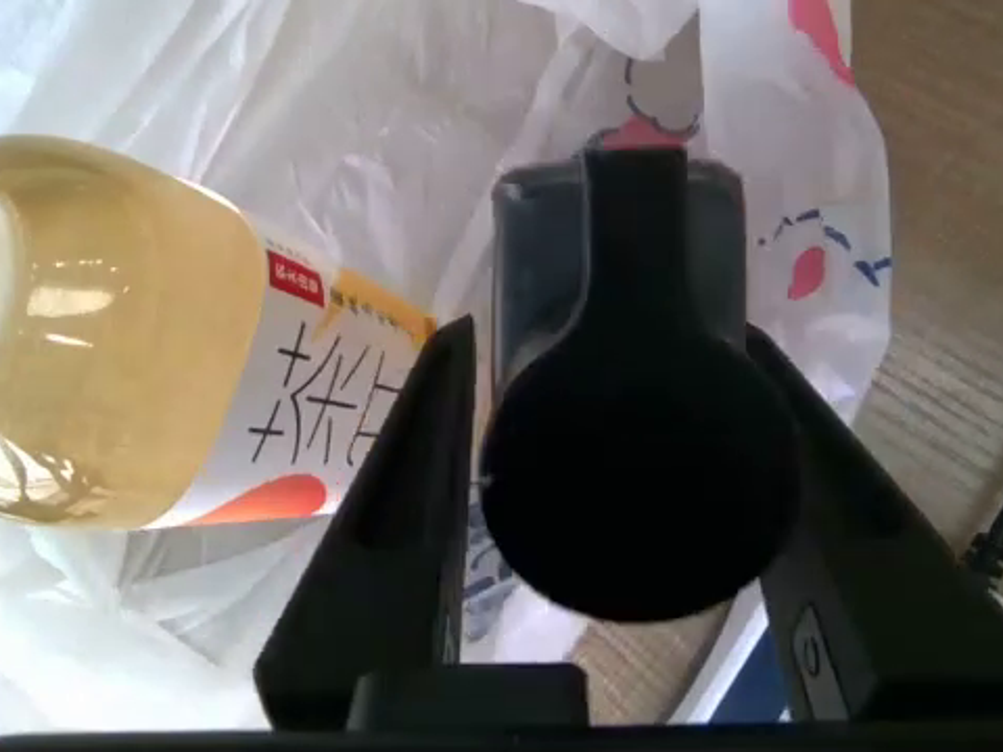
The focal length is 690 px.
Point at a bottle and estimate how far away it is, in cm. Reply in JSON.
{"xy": [141, 366], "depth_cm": 10.1}
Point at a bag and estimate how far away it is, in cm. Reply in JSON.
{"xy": [350, 111], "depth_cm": 23.9}
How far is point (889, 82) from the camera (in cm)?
21.1
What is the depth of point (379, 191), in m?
0.24
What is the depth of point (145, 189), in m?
0.10
